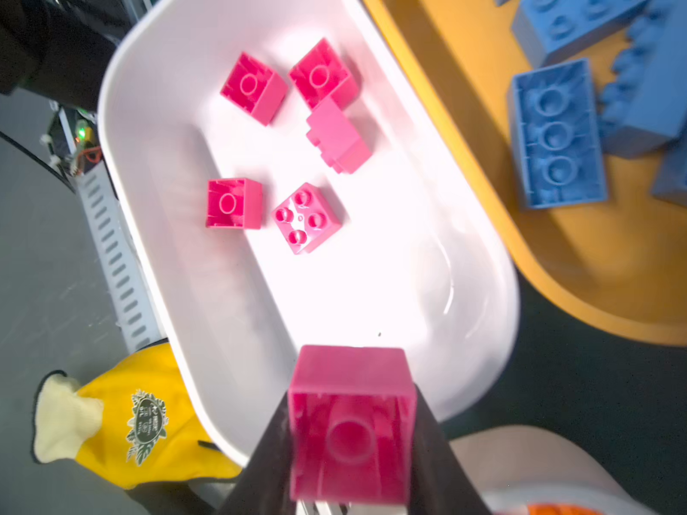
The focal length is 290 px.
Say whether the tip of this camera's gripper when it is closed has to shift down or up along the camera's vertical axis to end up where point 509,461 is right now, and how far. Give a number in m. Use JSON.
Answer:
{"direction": "down", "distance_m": 0.034}

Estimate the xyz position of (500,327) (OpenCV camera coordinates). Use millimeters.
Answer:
(63, 26, 119)

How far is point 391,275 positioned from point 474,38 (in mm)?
144

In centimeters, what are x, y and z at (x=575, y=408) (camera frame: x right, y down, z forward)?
(12.4, 7.5, 16.0)

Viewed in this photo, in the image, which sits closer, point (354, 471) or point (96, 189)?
point (354, 471)

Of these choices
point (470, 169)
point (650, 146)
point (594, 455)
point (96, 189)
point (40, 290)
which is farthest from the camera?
point (40, 290)

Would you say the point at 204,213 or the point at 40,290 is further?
the point at 40,290

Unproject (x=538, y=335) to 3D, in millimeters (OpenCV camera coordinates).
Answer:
(108, 40, 164)

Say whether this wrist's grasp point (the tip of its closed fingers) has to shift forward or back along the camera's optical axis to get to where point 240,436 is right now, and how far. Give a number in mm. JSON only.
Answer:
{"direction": "forward", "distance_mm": 53}

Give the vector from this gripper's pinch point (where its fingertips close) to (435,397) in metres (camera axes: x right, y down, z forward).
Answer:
(0.039, 0.010, 0.026)

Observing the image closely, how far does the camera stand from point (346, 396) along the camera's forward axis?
7.5cm

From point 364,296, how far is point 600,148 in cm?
14.9

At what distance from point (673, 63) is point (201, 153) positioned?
275 mm

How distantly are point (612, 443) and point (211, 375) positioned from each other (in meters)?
0.212

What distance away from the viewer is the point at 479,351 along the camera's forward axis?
0.129m

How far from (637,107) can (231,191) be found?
8.93 inches

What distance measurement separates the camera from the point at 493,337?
123mm

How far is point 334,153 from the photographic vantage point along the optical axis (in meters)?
0.166

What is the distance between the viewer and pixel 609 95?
139 millimetres

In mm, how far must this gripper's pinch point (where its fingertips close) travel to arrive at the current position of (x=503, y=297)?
71

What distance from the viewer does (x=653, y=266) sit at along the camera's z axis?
0.141 meters

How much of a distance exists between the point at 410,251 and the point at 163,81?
0.647 feet

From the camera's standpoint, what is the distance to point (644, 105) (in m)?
0.125

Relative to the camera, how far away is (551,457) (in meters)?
0.125

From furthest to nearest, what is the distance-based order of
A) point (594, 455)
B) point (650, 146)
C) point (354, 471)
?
point (594, 455) → point (650, 146) → point (354, 471)

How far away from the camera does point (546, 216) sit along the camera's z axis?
0.160 m

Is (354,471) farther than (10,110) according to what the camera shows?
No
